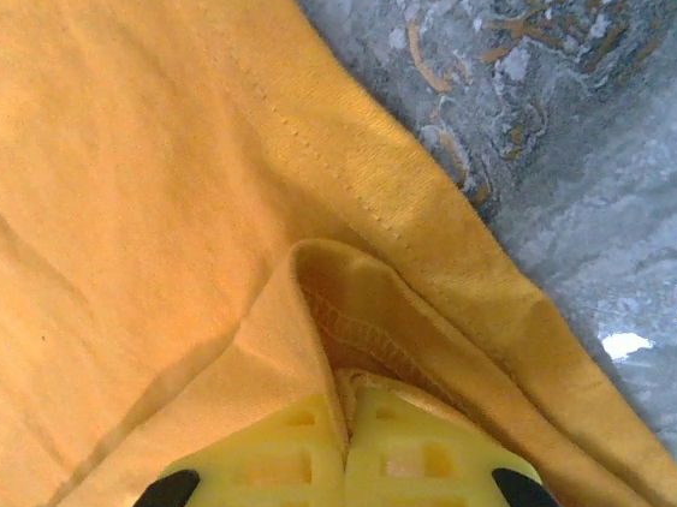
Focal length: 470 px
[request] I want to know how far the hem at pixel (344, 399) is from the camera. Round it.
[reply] Around 3 inches
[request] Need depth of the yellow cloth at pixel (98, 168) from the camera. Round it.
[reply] Around 5 inches
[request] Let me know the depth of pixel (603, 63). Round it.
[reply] Around 3 inches
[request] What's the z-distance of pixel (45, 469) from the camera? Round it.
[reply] Around 8 inches
